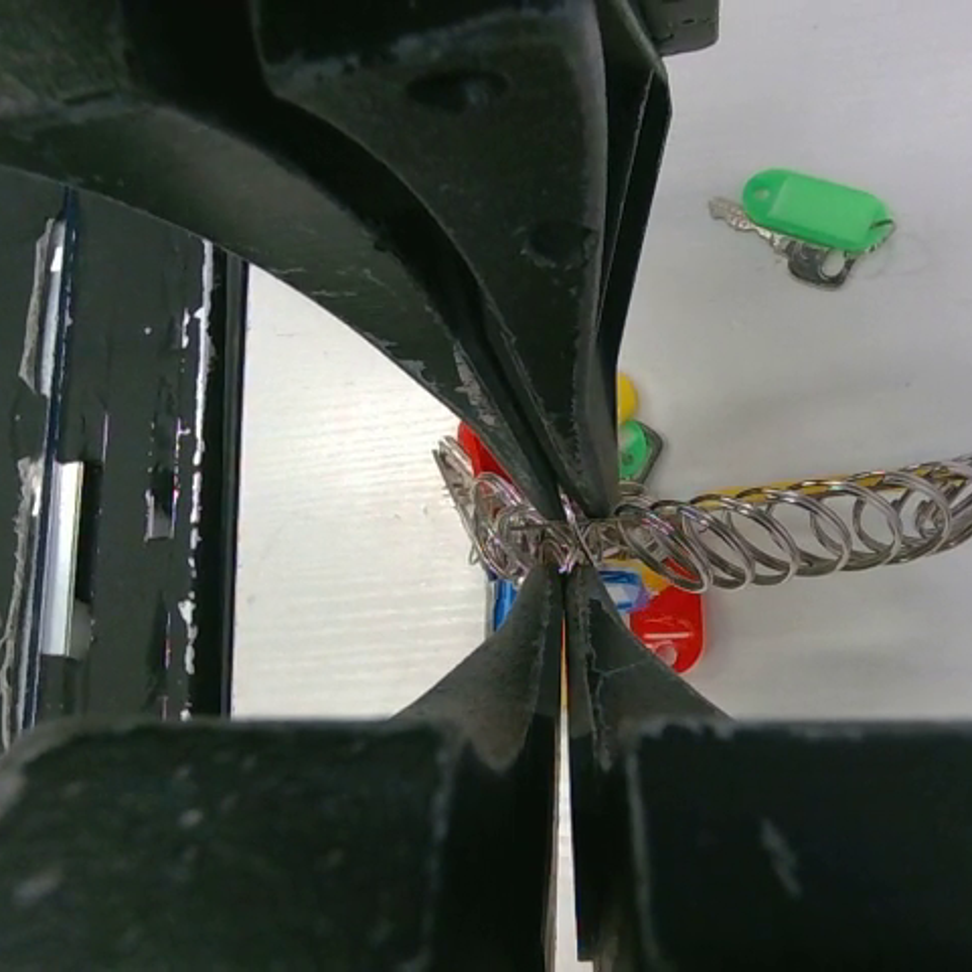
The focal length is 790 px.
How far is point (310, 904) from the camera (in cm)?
2.9
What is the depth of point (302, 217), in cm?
7.8
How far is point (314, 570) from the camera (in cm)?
26.5
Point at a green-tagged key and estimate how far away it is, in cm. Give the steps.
Location: (817, 221)
Endpoints: (754, 177), (860, 255)
Size in the image = √((860 - 754)² + (255 - 177)²) = 132 px
Real size ≈ 4.5 cm
Distance from the camera = focal length · real size / size in the image = 790 · 4.5 / 132 = 26.9 cm
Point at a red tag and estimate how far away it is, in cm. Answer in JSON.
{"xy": [669, 622], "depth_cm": 23.3}
